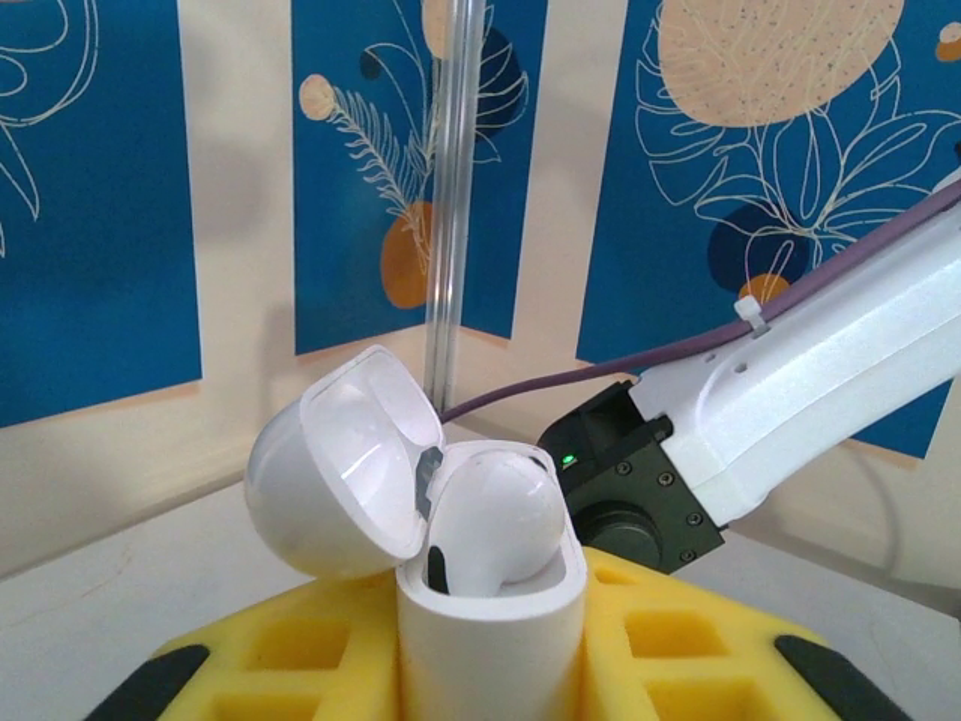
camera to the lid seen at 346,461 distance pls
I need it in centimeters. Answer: 6.6 cm
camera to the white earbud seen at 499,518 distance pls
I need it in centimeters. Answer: 7.2 cm
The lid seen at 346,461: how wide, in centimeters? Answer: 2.1 cm
